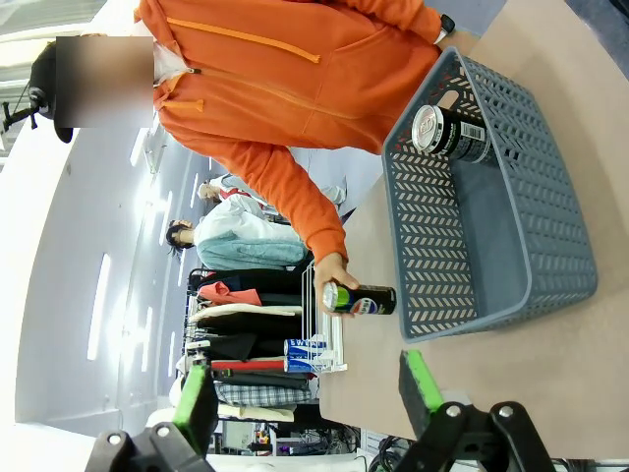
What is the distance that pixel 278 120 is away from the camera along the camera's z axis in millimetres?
636

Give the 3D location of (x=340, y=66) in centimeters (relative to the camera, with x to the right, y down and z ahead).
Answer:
(5.4, -31.0, 56.2)

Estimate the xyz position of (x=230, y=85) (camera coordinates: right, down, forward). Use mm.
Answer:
(-139, -287, 581)

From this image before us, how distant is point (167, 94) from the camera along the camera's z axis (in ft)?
1.893

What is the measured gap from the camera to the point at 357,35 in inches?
20.80

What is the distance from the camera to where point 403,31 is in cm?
55.2

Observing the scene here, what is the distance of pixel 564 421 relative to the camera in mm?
321

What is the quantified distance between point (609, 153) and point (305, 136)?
1.730ft

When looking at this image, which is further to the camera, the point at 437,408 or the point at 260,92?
the point at 260,92

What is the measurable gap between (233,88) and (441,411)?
616mm

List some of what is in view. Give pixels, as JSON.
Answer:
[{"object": "basket", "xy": [431, 256]}]

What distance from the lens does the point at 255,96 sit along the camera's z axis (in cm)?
59.9

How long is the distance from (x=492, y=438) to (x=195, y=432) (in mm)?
91

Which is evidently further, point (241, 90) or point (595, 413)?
point (241, 90)

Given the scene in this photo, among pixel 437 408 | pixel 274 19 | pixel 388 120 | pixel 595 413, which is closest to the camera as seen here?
pixel 437 408

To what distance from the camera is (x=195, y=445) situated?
0.098 meters

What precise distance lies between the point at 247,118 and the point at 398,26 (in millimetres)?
325

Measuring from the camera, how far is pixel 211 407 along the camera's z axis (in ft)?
0.390
